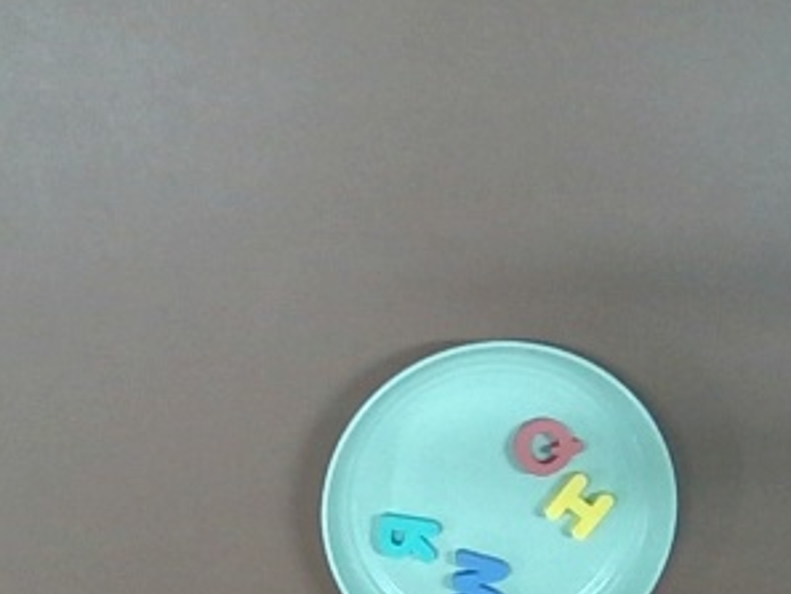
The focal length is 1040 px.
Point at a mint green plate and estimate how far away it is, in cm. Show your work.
Pixel: (454, 512)
Edge pixels: (323, 510), (675, 510)
Apparent span = 675 − 323 = 352 px
True span ≈ 19.9 cm
Depth = focal length × true span ÷ apparent span = 1040 × 19.9 ÷ 352 = 58.8 cm
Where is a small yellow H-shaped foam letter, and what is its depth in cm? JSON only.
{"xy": [589, 512], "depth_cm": 59.7}
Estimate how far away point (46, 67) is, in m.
0.551
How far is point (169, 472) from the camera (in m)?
0.602
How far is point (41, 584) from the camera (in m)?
0.617
